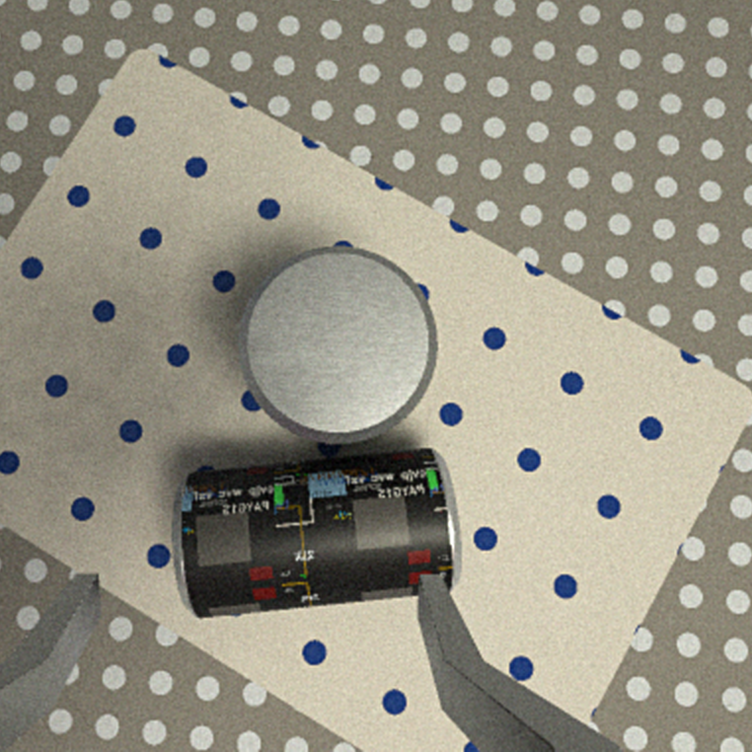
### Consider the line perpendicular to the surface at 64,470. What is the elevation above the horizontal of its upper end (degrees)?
90

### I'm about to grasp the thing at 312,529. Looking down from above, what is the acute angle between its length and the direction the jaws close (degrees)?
6

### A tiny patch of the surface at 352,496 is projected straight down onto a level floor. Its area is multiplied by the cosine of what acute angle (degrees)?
30

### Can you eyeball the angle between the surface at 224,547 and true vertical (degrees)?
88

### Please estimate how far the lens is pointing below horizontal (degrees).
83

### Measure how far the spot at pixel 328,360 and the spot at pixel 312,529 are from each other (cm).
8

